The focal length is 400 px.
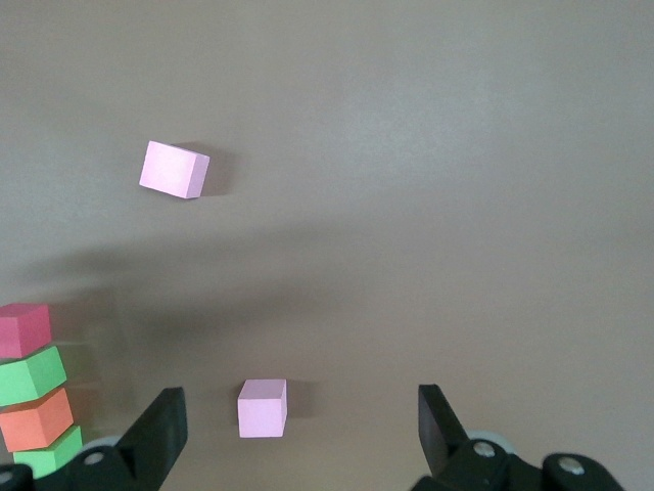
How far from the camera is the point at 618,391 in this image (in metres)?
0.61

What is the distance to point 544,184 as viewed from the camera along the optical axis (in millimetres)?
559

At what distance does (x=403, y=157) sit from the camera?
1.826 ft

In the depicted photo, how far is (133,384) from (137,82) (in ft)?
1.49

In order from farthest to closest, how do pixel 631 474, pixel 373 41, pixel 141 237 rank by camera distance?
pixel 631 474 → pixel 141 237 → pixel 373 41

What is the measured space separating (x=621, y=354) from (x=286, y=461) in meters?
0.55

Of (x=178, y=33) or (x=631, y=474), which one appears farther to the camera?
(x=631, y=474)

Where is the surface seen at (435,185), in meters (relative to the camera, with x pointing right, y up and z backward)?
(0.151, 0.087, -0.562)

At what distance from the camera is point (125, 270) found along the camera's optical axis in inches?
23.24

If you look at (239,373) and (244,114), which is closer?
(244,114)

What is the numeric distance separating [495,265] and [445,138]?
7.81 inches

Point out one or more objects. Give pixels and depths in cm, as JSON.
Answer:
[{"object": "orange block", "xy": [37, 416], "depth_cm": 56.1}, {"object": "green block", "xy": [32, 373], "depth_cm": 55.7}, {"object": "red block", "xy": [22, 330], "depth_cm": 54.8}]

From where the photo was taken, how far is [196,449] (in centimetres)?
63.7

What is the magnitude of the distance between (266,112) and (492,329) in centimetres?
46.0

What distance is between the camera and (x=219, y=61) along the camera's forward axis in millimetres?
540

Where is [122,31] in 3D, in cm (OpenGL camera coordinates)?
(-28.4, 29.5, -53.6)

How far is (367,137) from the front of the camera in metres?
0.55

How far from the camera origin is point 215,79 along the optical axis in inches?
21.41
